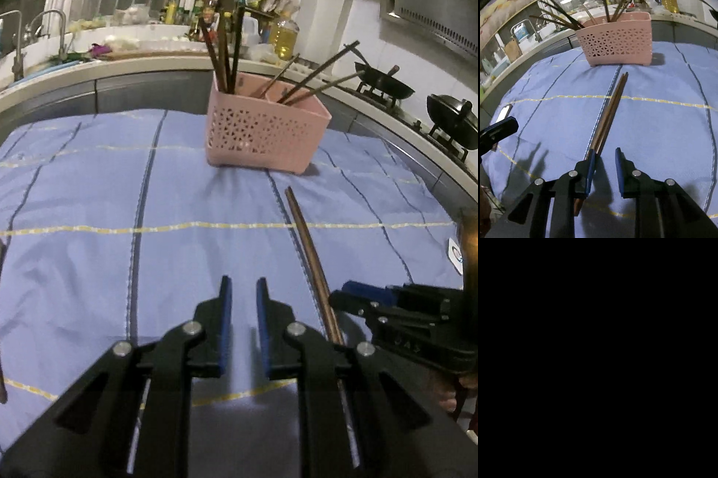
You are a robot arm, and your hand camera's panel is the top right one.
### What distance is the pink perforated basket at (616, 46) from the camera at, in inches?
7.7 in

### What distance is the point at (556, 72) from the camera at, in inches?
12.3 in

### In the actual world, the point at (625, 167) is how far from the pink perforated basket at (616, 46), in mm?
222 mm

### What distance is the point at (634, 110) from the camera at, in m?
0.153 m

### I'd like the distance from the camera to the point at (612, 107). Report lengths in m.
0.162 m

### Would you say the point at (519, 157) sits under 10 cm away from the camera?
No

